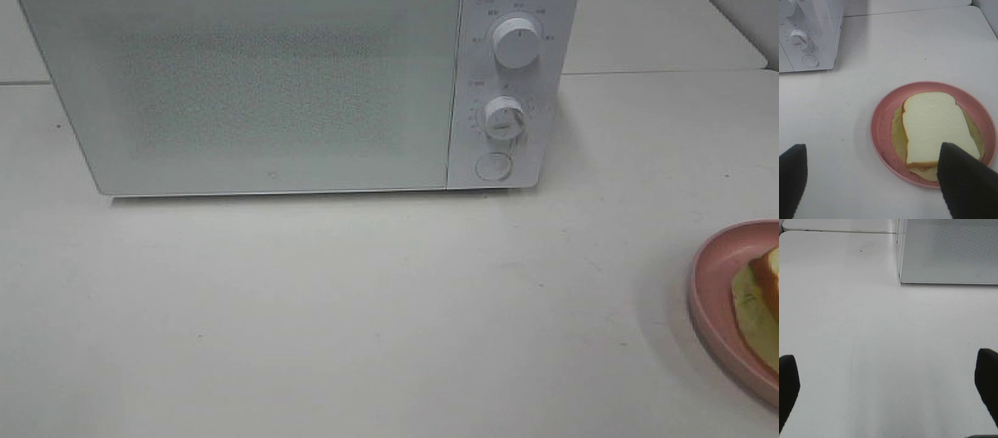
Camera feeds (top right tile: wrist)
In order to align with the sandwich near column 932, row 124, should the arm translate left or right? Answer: right
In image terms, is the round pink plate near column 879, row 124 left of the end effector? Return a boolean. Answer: false
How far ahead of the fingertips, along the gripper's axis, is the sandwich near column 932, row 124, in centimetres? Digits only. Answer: 23.7
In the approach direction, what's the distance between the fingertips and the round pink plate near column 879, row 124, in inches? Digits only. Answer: 11.3
